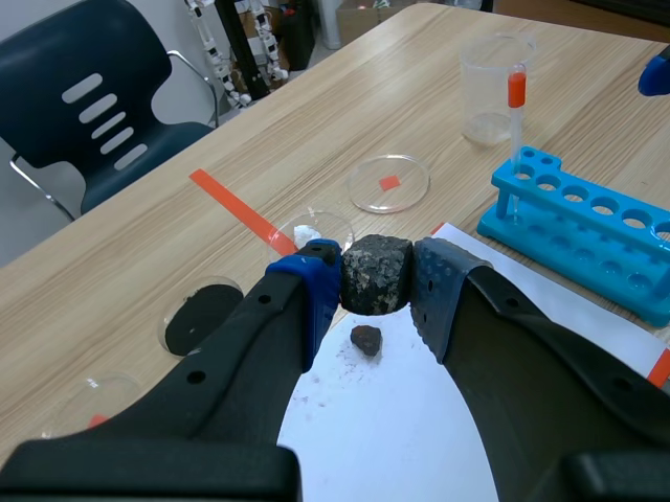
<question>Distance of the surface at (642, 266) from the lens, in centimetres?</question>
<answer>In camera coordinates, the surface at (642, 266) has a depth of 32.8 centimetres.</answer>
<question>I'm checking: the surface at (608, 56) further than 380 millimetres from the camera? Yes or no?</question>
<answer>yes</answer>
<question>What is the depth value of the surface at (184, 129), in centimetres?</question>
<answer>The distance between the lens and the surface at (184, 129) is 128.2 centimetres.</answer>
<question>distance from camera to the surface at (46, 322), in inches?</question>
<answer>The surface at (46, 322) appears at a camera distance of 17.4 inches.</answer>
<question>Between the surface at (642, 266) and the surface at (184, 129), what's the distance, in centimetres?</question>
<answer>The Euclidean distance from the surface at (642, 266) to the surface at (184, 129) measures 126.7 centimetres.</answer>
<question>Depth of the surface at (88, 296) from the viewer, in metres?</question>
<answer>The z-distance from the camera to the surface at (88, 296) is 0.454 metres.</answer>
